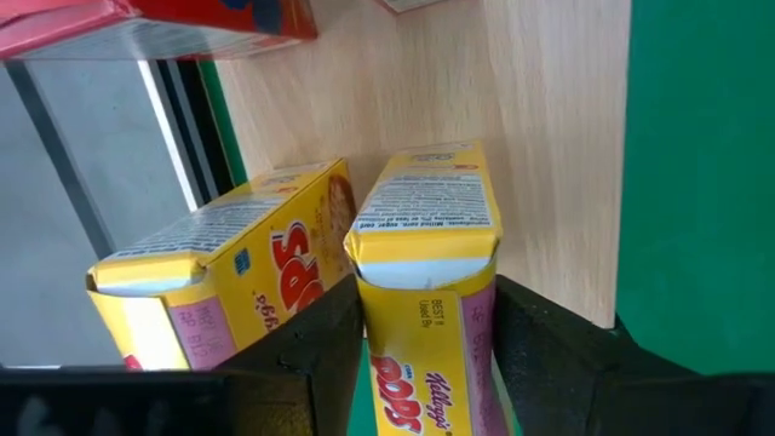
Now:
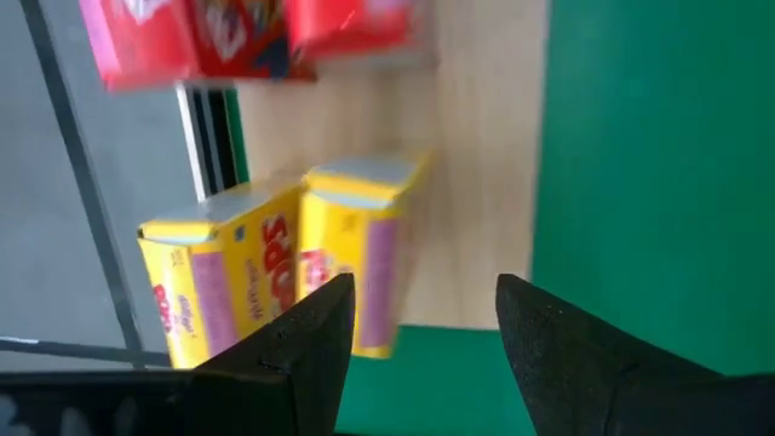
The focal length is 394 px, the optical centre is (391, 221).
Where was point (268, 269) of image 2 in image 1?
[289, 302]
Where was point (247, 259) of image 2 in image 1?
[258, 296]
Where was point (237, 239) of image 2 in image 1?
[239, 269]
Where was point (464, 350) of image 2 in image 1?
hidden
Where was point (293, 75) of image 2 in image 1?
[287, 26]
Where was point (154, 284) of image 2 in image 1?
[124, 353]
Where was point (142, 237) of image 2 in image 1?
[94, 289]
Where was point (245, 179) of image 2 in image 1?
[240, 177]
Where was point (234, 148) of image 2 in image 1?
[222, 140]
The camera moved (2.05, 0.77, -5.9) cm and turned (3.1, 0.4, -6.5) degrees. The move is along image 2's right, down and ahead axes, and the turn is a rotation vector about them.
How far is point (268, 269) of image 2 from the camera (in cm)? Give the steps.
In image 1: (289, 302)
Lens distortion: small
With the camera's turn undone = (289, 302) rotated by (-3.1, -0.4, 6.5) degrees = (275, 312)
Shift in y = 312 − 269 = 43 px
Pixels from centre = 312 − 221 = 91 px
Depth = (focal length × move down − pixels from centre × move ahead) / shift = (394 × 0.77 − 91 × (-5.9)) / 43 = (303.38 − (-536.9)) / 43 = 840.28 / 43 = 19.5 cm
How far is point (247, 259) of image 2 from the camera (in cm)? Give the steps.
In image 1: (258, 296)
Lens distortion: small
With the camera's turn undone = (258, 296) rotated by (-3.1, -0.4, 6.5) degrees = (245, 303)
Shift in y = 303 − 259 = 44 px
Pixels from centre = 303 − 221 = 82 px
Depth = (focal length × move down − pixels from centre × move ahead) / shift = (394 × 0.77 − 82 × (-5.9)) / 44 = (303.38 − (-483.8)) / 44 = 787.18 / 44 = 17.9 cm
